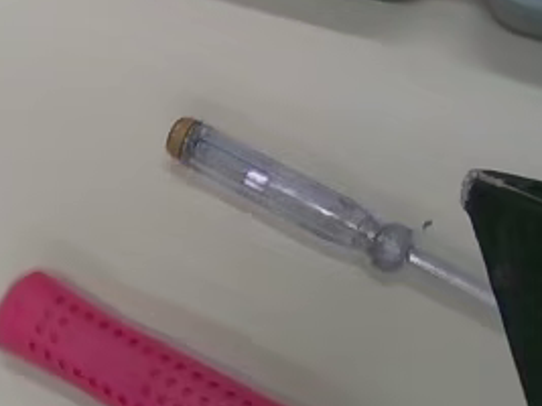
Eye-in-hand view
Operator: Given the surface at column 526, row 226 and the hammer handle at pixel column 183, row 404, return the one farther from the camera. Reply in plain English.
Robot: As for the surface at column 526, row 226 and the hammer handle at pixel column 183, row 404, the farther away is the hammer handle at pixel column 183, row 404.
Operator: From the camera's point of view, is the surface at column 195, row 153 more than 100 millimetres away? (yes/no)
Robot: yes
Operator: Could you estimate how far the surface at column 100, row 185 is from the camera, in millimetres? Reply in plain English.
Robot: The distance between the lens and the surface at column 100, row 185 is 229 millimetres.
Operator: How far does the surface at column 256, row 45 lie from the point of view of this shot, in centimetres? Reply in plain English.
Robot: From the lens, the surface at column 256, row 45 is about 23.3 centimetres away.
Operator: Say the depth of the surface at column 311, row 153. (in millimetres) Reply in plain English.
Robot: The surface at column 311, row 153 has a depth from the camera of 223 millimetres.
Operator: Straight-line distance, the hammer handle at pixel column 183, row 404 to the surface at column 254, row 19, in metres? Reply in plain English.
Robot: The hammer handle at pixel column 183, row 404 and the surface at column 254, row 19 are 0.111 metres apart.
